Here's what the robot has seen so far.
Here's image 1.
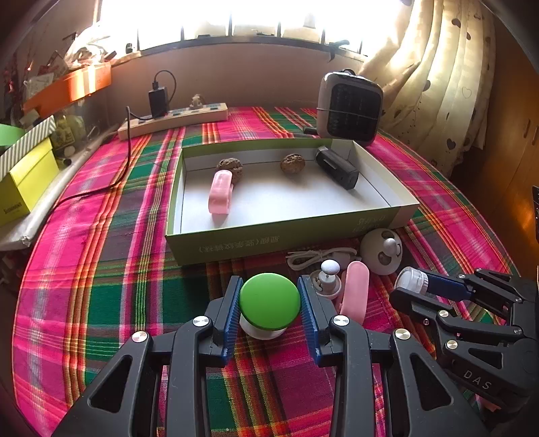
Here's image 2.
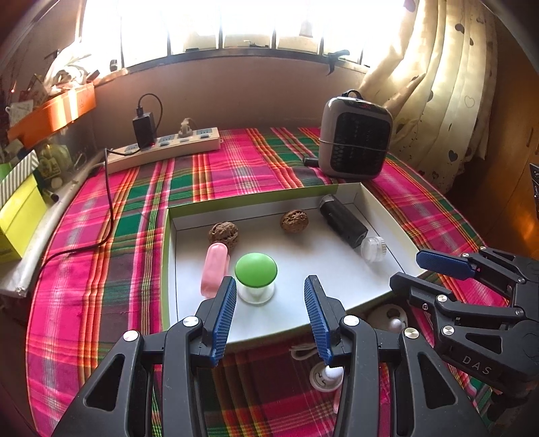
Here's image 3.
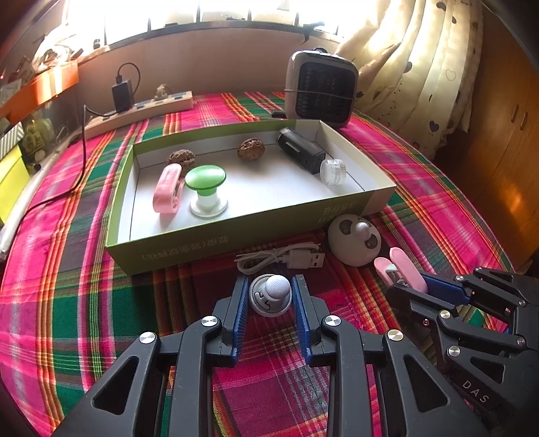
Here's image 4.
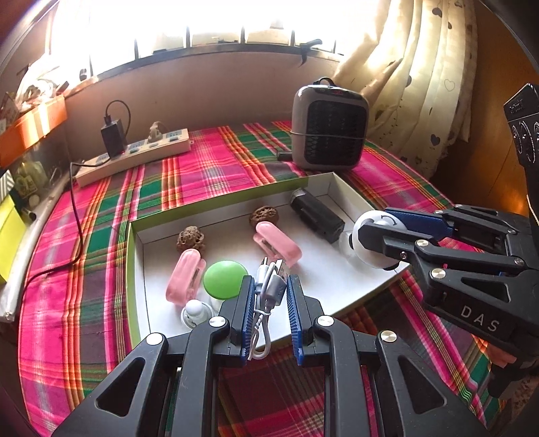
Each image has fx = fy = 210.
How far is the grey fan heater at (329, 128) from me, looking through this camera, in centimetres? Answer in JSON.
{"estimate_cm": 25.8}

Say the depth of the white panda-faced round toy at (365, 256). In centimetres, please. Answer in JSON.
{"estimate_cm": 13.4}

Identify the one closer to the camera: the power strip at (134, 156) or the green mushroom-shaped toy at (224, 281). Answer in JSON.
{"estimate": "green mushroom-shaped toy"}

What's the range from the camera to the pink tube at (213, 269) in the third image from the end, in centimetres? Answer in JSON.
{"estimate_cm": 16.5}

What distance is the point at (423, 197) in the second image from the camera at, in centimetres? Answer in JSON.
{"estimate_cm": 31.7}

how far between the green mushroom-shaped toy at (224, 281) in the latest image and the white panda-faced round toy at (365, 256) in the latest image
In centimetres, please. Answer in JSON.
{"estimate_cm": 10.1}

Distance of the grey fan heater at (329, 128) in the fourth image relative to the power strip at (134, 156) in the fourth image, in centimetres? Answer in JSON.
{"estimate_cm": 33.3}

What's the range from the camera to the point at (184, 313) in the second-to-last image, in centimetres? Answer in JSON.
{"estimate_cm": 11.7}

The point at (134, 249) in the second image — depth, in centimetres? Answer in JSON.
{"estimate_cm": 20.2}

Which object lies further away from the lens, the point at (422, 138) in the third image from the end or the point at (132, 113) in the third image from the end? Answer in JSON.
{"estimate": "point at (422, 138) in the third image from the end"}

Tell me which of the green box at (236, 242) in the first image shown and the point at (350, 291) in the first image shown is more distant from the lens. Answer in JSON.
{"estimate": "green box at (236, 242) in the first image shown"}

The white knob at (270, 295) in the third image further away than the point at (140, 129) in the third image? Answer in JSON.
{"estimate": false}

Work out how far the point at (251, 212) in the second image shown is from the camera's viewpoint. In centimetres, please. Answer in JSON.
{"estimate_cm": 23.5}

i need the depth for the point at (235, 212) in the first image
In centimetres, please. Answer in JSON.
{"estimate_cm": 19.7}

